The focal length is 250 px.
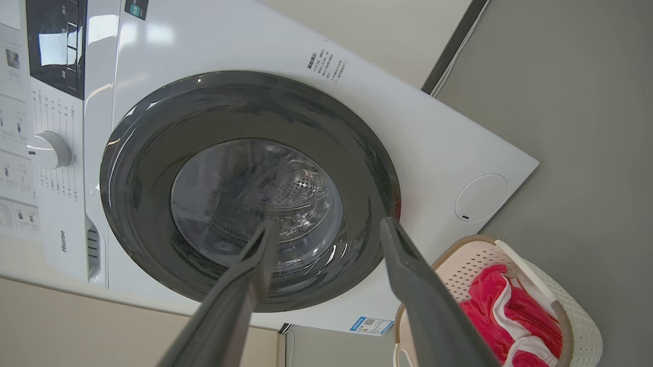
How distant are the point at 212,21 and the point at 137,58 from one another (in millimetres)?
113

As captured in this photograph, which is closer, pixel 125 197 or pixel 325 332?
pixel 125 197

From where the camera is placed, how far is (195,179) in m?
0.428

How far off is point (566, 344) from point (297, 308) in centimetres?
44.5

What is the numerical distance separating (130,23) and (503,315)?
2.121ft

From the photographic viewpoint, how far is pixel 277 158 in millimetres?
443

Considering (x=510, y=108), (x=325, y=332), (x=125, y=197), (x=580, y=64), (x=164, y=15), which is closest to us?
(x=164, y=15)

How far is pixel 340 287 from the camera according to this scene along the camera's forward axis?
0.535 m

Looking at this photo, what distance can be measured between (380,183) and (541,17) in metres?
0.623

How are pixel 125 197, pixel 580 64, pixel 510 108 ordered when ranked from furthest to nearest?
1. pixel 510 108
2. pixel 580 64
3. pixel 125 197

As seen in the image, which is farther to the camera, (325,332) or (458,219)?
(325,332)

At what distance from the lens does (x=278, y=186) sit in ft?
1.550

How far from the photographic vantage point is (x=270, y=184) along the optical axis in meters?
0.470

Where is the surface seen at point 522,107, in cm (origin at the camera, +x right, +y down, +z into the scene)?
(44.7, -17.5, 56.3)

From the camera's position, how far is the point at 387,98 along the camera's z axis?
369 mm

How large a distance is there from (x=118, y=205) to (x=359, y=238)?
0.405 meters

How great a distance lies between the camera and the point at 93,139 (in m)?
0.367

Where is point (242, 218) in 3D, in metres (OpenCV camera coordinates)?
(-0.168, 0.070, 0.503)

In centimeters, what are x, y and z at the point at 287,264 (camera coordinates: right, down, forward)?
(-8.3, 17.4, 54.0)

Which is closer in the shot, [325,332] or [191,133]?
[191,133]

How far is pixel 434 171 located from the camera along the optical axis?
1.447ft

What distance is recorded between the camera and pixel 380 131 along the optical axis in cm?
39.4

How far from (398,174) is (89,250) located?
60.3 cm
